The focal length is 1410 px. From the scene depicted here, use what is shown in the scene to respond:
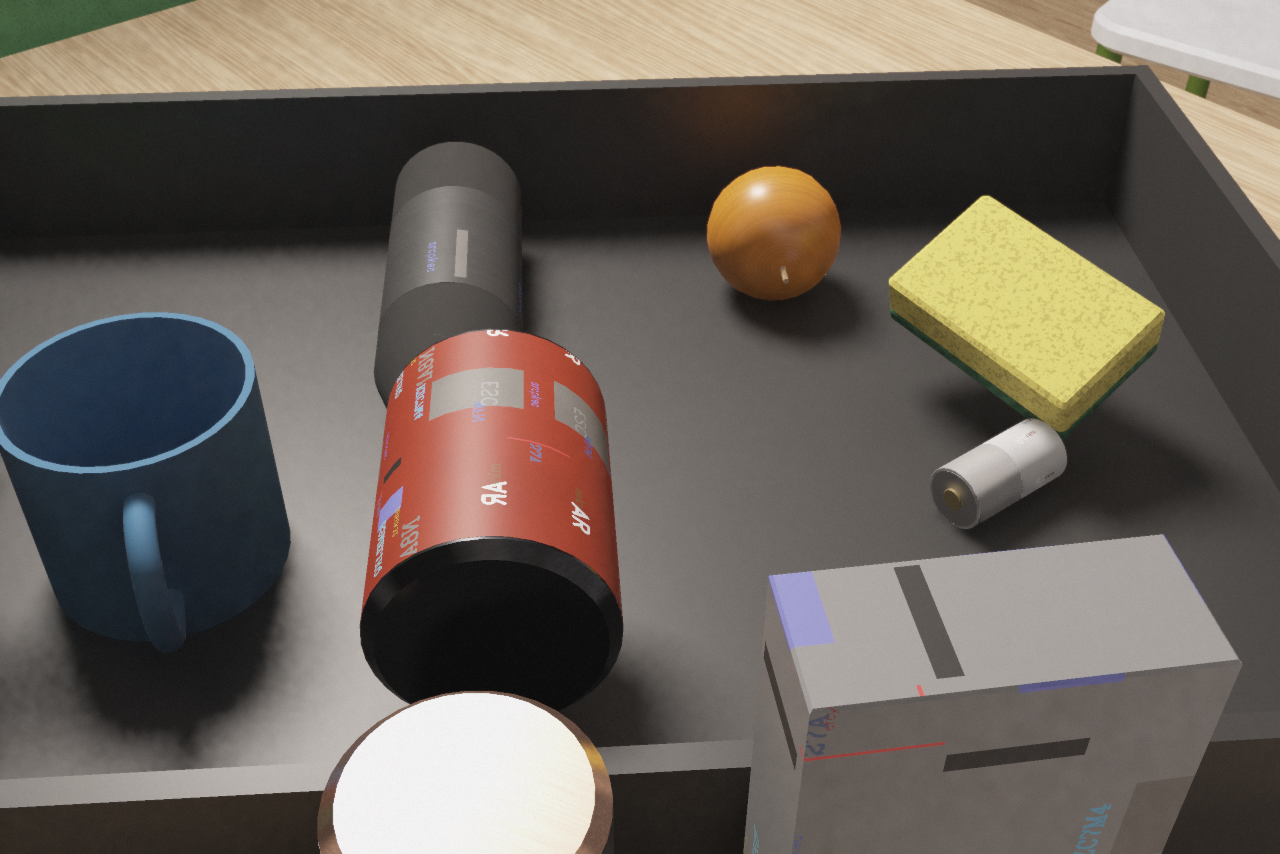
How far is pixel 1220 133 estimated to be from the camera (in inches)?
31.37

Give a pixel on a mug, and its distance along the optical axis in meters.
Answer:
(174, 495), 0.468 meters

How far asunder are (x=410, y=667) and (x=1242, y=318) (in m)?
0.387

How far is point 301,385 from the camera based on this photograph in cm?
61.6

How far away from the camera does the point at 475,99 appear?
67.3 centimetres

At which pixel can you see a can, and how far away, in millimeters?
[493, 526], 381 millimeters

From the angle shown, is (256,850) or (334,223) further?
(334,223)

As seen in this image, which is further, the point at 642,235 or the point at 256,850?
the point at 642,235

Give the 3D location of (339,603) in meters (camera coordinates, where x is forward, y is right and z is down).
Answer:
(0.519, -0.110, 0.065)

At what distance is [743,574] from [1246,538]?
197 millimetres

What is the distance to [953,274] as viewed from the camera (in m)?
0.578

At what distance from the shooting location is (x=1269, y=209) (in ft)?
2.413

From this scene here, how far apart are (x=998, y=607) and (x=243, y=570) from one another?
0.985ft

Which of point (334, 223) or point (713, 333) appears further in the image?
point (334, 223)

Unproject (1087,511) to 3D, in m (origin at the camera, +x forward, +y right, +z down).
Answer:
(0.558, 0.176, 0.033)

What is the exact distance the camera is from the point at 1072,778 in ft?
1.015

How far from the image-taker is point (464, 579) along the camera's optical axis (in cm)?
38.0

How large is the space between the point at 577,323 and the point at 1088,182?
28.1 centimetres

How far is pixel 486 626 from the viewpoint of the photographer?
0.391 metres
